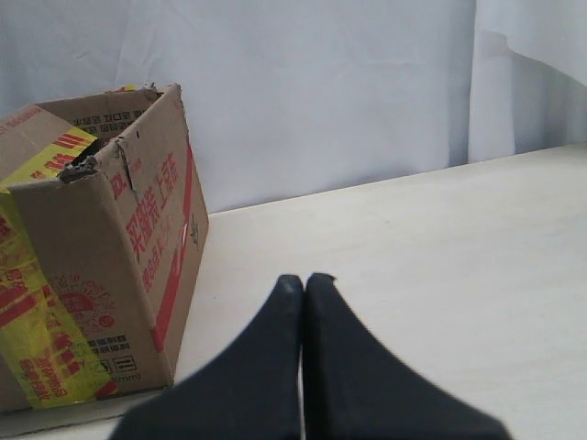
foreground pick, the taped box located at (101,266) vs the surface at (25,34) = The taped box located at (101,266)
distance camera to the surface at (152,136) = 0.399 metres
the surface at (423,283) z distance from camera = 0.437 metres
the surface at (453,29) to the surface at (37,114) depth separation = 0.143 metres
the surface at (523,186) depth from viewpoint = 0.582 metres
viewer distance to the surface at (302,126) = 0.654 metres
